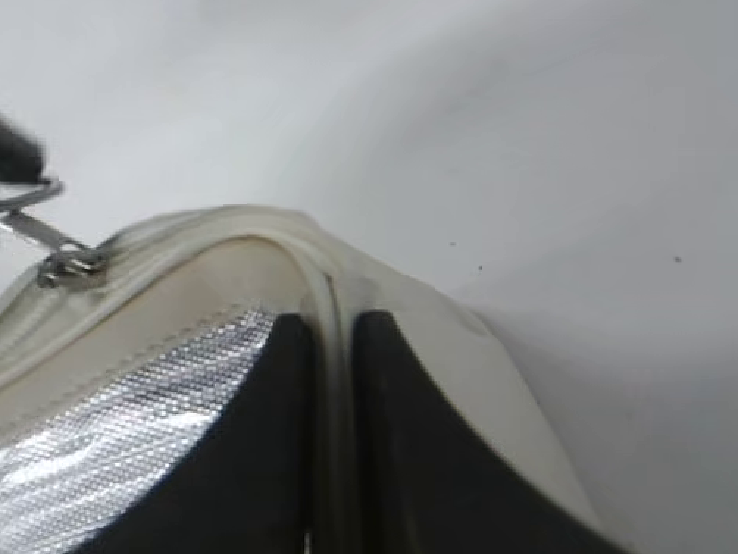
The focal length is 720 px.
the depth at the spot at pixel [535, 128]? around 0.249 m
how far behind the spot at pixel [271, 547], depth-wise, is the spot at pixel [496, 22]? around 0.200 m
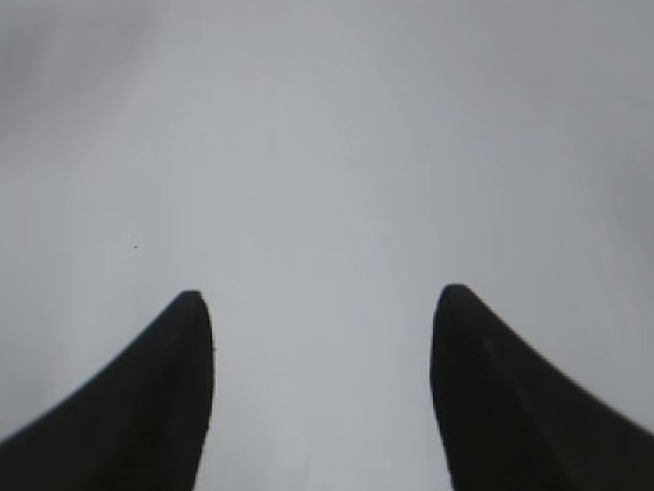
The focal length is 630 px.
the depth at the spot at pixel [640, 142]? around 0.400 m
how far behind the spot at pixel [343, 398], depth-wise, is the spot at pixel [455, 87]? around 0.114 m
